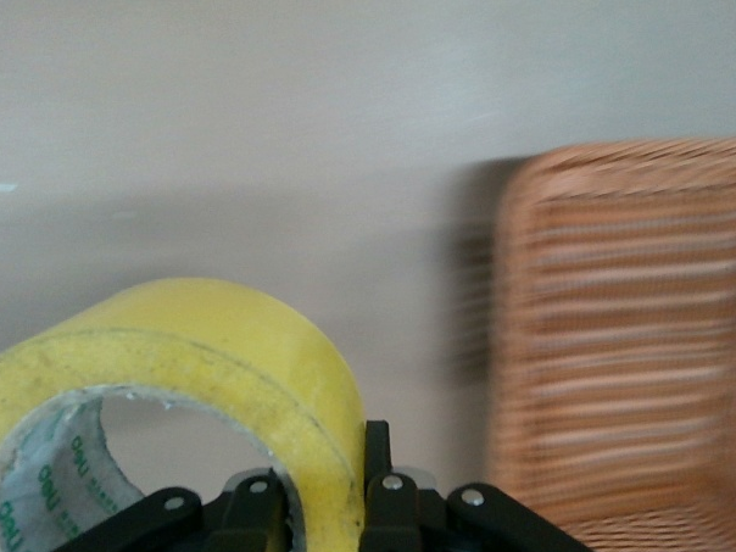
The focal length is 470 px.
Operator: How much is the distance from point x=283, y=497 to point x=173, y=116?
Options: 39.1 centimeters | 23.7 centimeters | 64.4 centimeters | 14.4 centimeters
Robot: 23.7 centimeters
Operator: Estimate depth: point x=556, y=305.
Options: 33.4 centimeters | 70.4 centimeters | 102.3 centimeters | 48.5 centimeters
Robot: 33.4 centimeters
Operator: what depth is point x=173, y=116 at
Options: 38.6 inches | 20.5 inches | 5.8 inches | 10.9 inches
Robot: 10.9 inches
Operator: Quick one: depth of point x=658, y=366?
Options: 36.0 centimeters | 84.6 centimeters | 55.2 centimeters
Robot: 36.0 centimeters
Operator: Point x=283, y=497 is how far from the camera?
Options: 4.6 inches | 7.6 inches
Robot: 4.6 inches
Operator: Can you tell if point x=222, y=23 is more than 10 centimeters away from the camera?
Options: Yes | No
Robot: Yes
